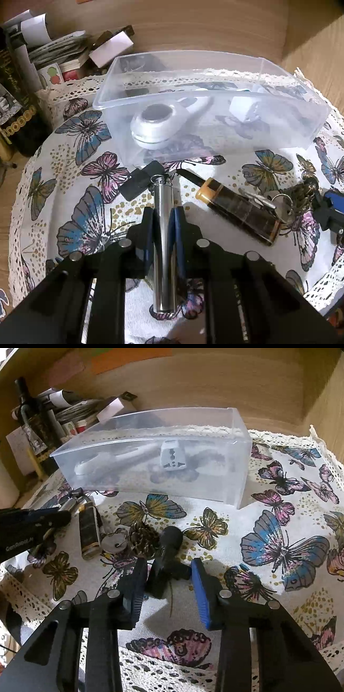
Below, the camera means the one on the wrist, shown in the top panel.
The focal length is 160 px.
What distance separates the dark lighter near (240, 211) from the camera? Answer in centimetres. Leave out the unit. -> 11.8
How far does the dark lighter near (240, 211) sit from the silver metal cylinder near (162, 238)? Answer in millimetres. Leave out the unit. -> 63
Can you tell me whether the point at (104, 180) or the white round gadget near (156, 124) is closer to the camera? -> white round gadget near (156, 124)
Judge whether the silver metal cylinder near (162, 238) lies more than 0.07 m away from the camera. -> Yes
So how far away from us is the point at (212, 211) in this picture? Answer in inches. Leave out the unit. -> 5.1
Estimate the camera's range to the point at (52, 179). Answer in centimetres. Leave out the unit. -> 14.4
